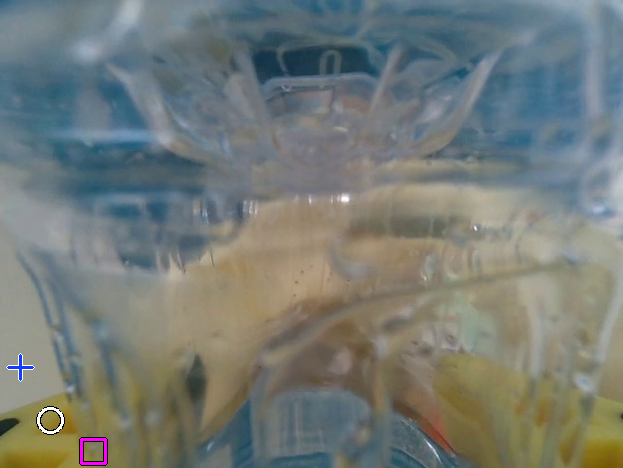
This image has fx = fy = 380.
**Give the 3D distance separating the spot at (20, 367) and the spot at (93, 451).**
about 0.192 m

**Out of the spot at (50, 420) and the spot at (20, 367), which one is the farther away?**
the spot at (20, 367)

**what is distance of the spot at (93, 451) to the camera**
about 0.054 m

